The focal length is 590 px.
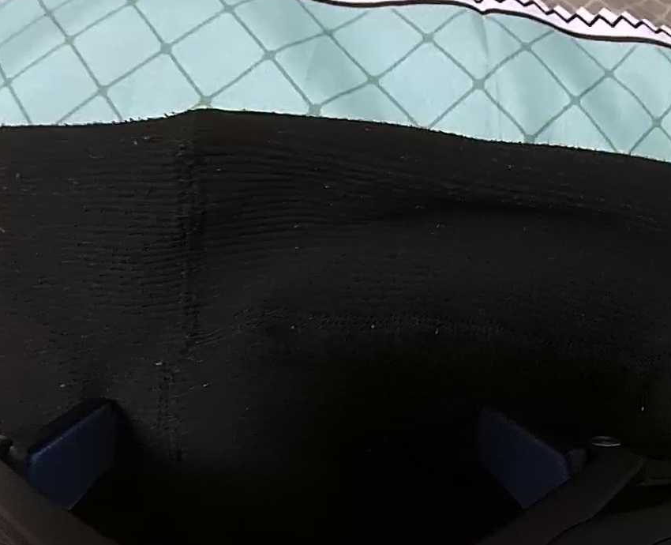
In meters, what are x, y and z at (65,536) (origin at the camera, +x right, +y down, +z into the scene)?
(-0.036, 0.036, 0.068)

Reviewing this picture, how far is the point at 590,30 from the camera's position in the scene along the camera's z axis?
20.5 centimetres

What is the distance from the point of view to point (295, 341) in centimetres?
12.8

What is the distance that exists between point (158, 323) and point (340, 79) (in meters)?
0.106

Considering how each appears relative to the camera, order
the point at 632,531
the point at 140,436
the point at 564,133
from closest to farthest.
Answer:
the point at 632,531 < the point at 140,436 < the point at 564,133

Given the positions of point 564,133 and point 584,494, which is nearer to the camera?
point 584,494

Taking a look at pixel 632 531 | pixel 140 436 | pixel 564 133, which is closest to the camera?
pixel 632 531

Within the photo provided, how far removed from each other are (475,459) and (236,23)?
160 millimetres

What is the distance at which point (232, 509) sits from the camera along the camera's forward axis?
0.429 feet

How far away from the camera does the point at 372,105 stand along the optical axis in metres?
0.190

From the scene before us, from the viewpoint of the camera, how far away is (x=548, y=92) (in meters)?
0.192

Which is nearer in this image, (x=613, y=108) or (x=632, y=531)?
(x=632, y=531)

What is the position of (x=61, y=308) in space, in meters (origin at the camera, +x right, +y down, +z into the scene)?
(-0.067, 0.009, 0.134)

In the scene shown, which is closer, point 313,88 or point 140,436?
point 140,436

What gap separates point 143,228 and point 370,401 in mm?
66

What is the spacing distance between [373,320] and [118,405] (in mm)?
64

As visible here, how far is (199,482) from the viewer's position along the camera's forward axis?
5.15 inches

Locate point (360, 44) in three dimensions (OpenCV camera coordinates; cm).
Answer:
(1.0, -8.1, 20.0)

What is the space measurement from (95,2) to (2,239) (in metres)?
0.107

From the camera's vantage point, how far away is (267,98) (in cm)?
18.6

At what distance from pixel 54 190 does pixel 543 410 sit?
129mm

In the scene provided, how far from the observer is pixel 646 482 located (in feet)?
0.277

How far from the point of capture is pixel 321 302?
12.7 centimetres
